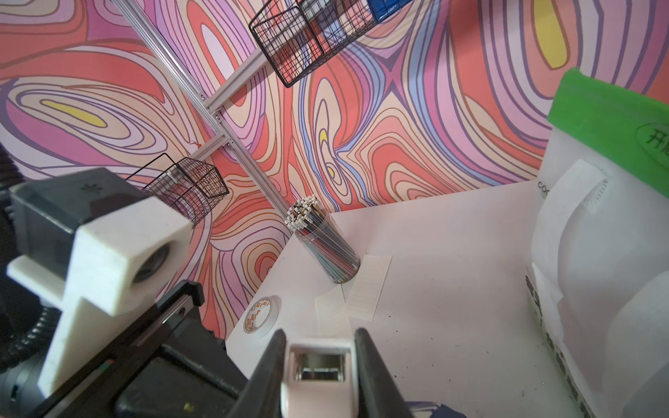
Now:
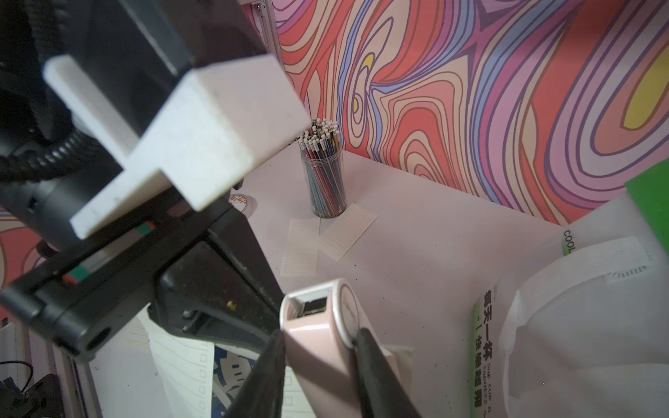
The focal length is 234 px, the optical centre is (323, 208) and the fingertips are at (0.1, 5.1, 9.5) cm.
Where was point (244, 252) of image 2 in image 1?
[199, 351]
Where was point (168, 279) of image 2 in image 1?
[122, 403]
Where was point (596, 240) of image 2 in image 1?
[556, 179]
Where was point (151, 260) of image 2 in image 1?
[105, 391]
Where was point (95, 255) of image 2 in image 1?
[57, 406]
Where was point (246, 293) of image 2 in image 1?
[204, 391]
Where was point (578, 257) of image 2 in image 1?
[551, 202]
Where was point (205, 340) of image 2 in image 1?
out of view
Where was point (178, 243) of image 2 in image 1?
[132, 367]
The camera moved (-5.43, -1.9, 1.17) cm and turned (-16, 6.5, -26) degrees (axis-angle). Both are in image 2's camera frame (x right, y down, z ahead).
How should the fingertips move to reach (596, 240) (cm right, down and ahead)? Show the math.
In image 1: (556, 179)
Lens distortion: small
Corrected for the turn = (556, 179) rotated by (16, -6.5, 26) degrees = (515, 212)
Disparity in x = 515 - 596 = -81 px
Pixels from centre = 515 - 323 = 192 px
Depth = (focal length × move right - pixels from centre × move ahead) / disparity = (234 × (-5.43) - 192 × 1.17) / (-81) = (-1270.62 - 224.64) / (-81) = -1495.26 / (-81) = 18.5 cm
Right of the camera = (x - centre x) × depth / focal length = (596 - 323) × 18.5 / 234 = 21.6 cm
Down from the camera = (y - centre y) × depth / focal length = (240 - 208) × 18.5 / 234 = 2.5 cm
From the fingertips = (right, down, depth) - fingertips = (21.6, 2.5, 18.5) - (0.1, 5.1, 9.5) = (21.5, -2.6, 9.0) cm
Between the fingers? no
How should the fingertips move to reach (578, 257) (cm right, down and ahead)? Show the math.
In image 1: (551, 202)
Lens distortion: small
Corrected for the turn = (551, 202) rotated by (16, -6.5, 26) degrees = (498, 227)
Disparity in x = 498 - 578 = -80 px
Pixels from centre = 498 - 323 = 175 px
Depth = (focal length × move right - pixels from centre × move ahead) / disparity = (234 × (-5.43) - 175 × 1.17) / (-80) = (-1270.62 - 204.75) / (-80) = -1475.37 / (-80) = 18.4 cm
Right of the camera ≈ 20.2 cm
Down from the camera ≈ 3.6 cm
From the fingertips = (right, down, depth) - fingertips = (20.2, 3.6, 18.4) - (0.1, 5.1, 9.5) = (20.1, -1.5, 8.9) cm
Between the fingers? no
